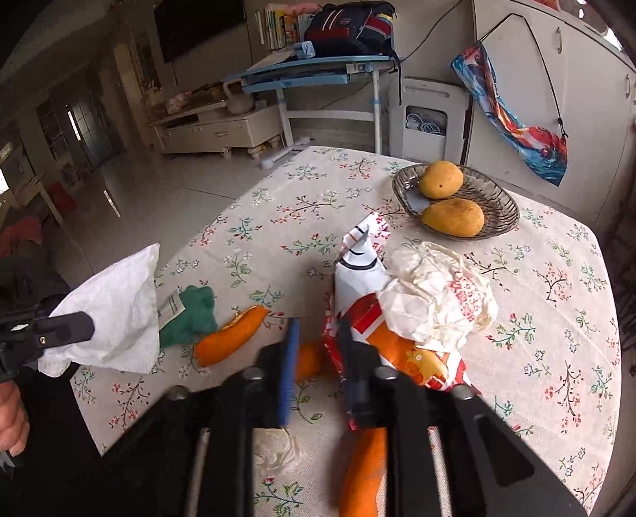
Locate a blue-and-white metal desk and estimate the distance from the camera (cm). <319, 73>, 80.9 cm
Along the viewing direction, how far away is point <418, 77>? Close to 94.0 cm.
Looking at this photo, what's the depth of the low cream drawer cabinet? The camera is 144.5 cm from the low cream drawer cabinet.
Quick one: depth of point <173, 367>? That's 16.1 cm.
